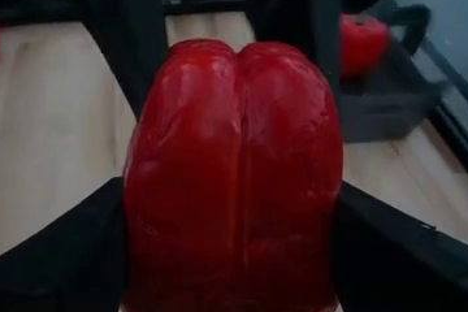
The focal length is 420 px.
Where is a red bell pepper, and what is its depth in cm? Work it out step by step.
Location: (233, 165)
Edge pixels: (124, 182), (339, 192)
Size in pixels = sqrt((339 - 124)^2 + (192 - 182)^2) = 215 px
Physical size: about 4.8 cm
Distance = focal length * physical size / size in pixels = 420 * 4.8 / 215 = 9.4 cm
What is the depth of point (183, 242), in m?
0.092
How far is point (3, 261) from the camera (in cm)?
6.3
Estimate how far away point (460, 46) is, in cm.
216.6
